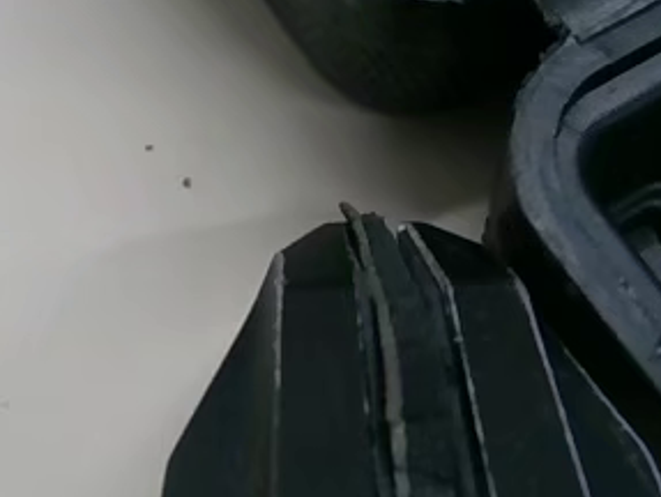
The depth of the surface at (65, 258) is 11 centimeters.
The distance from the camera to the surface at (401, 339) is 7 centimeters.
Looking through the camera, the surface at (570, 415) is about 6 centimeters away.
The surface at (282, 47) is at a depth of 12 centimeters.
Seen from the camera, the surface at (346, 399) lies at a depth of 6 centimeters.
